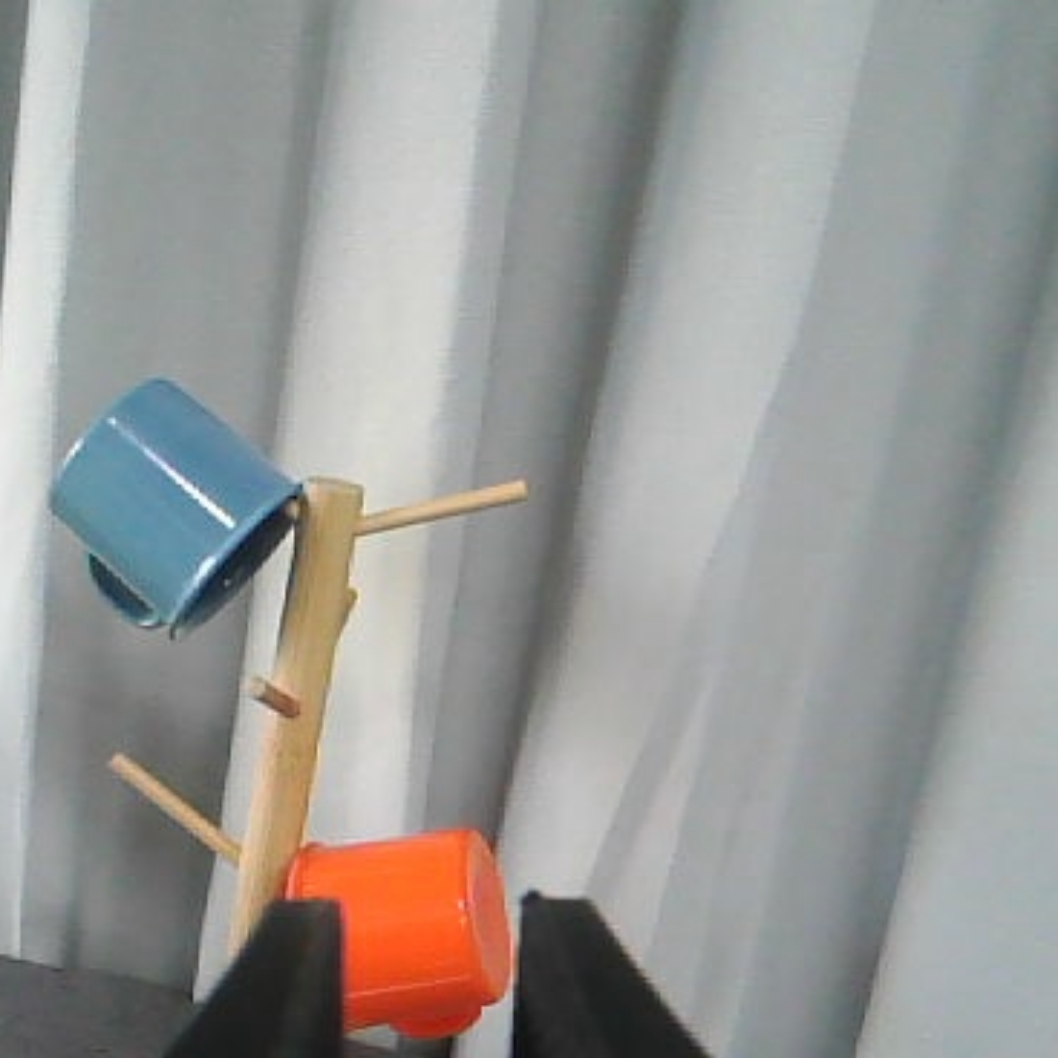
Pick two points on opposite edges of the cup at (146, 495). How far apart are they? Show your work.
Physical span ≈ 7.6 cm
Edges: (82, 441), (246, 578)
Span in pixels = √((246 − 82)² + (578 − 441)²) = 214 px
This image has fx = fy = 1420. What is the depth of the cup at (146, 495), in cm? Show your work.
Depth = focal length × physical span / span in pixels = 1420 × 7.6 / 214 = 50.4 cm
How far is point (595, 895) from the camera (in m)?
0.648
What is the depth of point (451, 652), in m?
0.639
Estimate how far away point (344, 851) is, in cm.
54.9
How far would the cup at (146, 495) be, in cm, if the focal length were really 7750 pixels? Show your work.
Depth = focal length × physical span / span in pixels = 7750 × 7.6 / 214 = 275.2 cm
